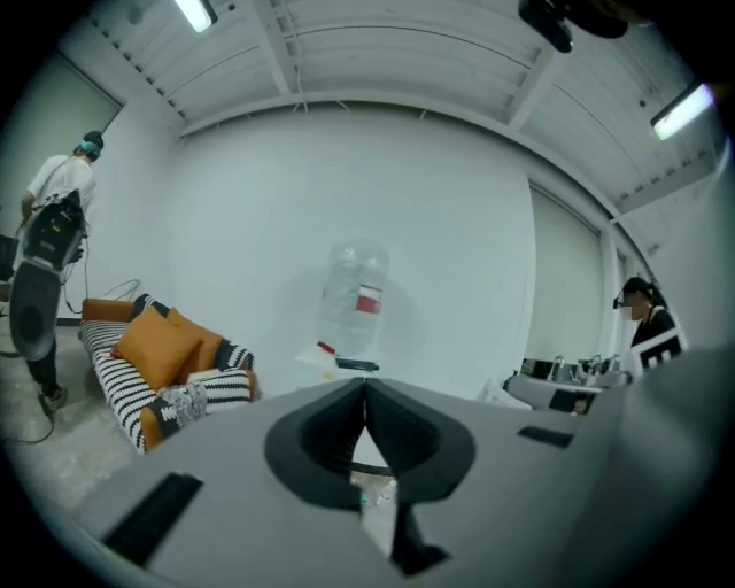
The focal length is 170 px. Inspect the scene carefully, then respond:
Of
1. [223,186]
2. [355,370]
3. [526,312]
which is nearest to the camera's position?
[355,370]

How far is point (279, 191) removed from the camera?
39.97 inches

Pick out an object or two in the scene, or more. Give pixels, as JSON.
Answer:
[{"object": "bottle", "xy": [356, 300]}]

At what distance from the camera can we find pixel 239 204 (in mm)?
1033

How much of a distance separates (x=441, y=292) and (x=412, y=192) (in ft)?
2.041

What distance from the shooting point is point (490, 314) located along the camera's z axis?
33.84 inches

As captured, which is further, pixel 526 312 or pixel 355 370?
pixel 526 312

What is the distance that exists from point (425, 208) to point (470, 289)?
1.755 ft

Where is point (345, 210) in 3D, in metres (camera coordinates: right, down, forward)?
(-0.127, -0.488, 0.961)

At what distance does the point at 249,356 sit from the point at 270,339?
0.609ft

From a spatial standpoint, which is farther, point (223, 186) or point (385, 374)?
point (223, 186)

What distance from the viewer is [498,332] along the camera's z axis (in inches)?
33.41

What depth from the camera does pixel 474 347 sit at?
0.850 m

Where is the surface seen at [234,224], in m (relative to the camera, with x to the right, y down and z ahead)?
(-0.942, -0.493, 1.015)

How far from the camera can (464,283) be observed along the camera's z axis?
88.0 cm

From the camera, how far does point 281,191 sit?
1.014 metres

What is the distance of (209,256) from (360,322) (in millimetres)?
1238

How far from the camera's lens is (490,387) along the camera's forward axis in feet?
2.682
